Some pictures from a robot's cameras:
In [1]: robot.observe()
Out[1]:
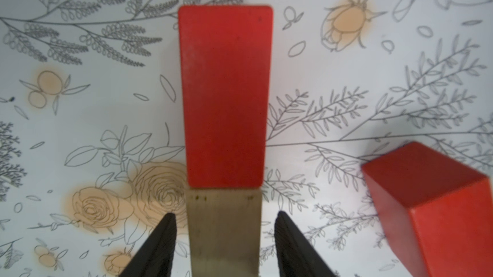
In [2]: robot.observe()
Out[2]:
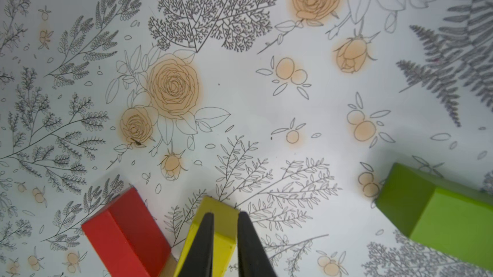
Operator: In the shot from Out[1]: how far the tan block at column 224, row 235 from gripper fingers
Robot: 0.8in
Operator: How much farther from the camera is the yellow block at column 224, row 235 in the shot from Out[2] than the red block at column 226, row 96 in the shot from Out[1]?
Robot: 2.2in
